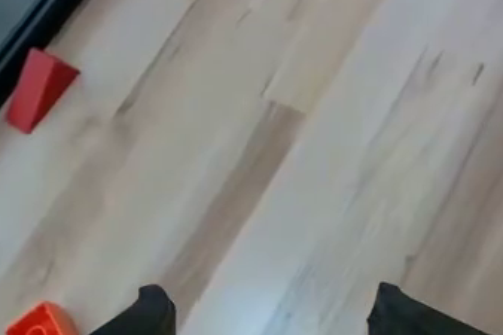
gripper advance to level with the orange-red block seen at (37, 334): 16 cm
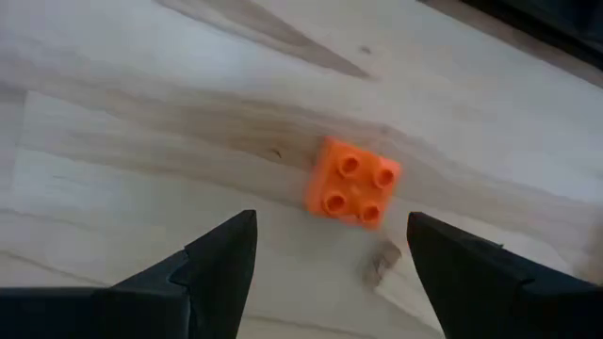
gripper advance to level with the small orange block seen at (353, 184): 2 cm
